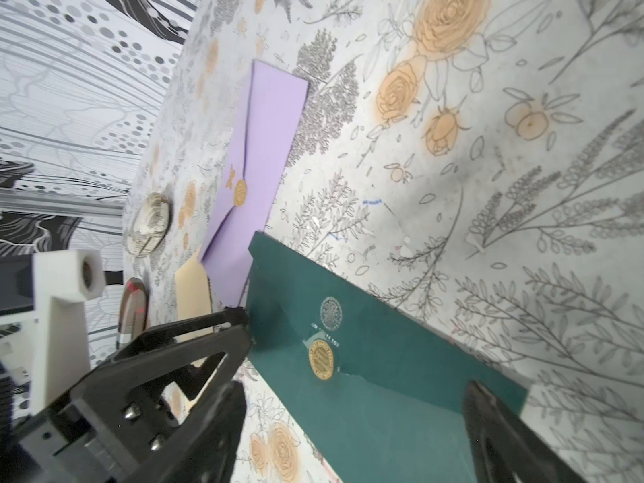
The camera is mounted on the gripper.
- the round gold seal at pixel (x=322, y=359) ahead of fingertips along the tool axis (inches): 2.6
- TCP vertical move in camera frame for the green envelope at pixel (x=381, y=397): down
- forward end effector travel left to the green envelope at pixel (x=381, y=397) (inches): 1.4
- the green envelope at pixel (x=381, y=397) left/right of gripper: right
